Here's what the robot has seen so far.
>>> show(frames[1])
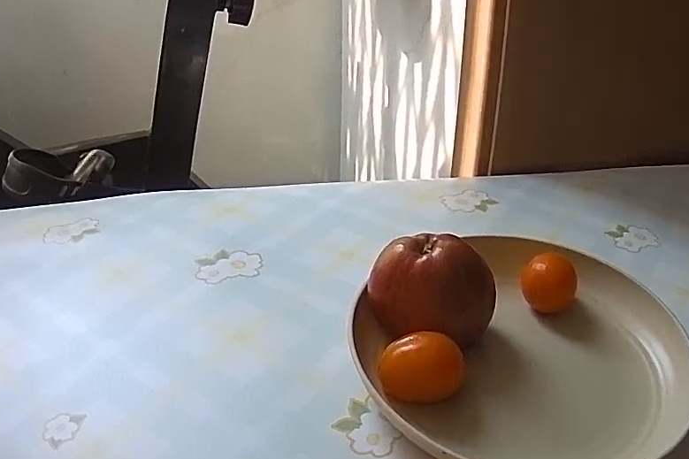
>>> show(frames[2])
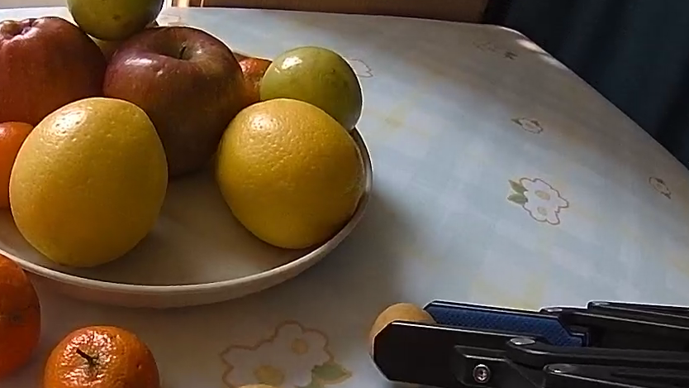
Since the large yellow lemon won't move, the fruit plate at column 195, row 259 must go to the left in the image to meet it.
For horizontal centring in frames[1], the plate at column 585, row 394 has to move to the left.
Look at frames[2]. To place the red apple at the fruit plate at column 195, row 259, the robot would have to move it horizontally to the right in the image.
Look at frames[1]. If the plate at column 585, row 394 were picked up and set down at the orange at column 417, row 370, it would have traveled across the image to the left.
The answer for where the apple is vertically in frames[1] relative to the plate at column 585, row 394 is up.
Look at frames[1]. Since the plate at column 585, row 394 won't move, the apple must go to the right in the image to meet it.
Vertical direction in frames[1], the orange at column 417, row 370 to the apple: up.
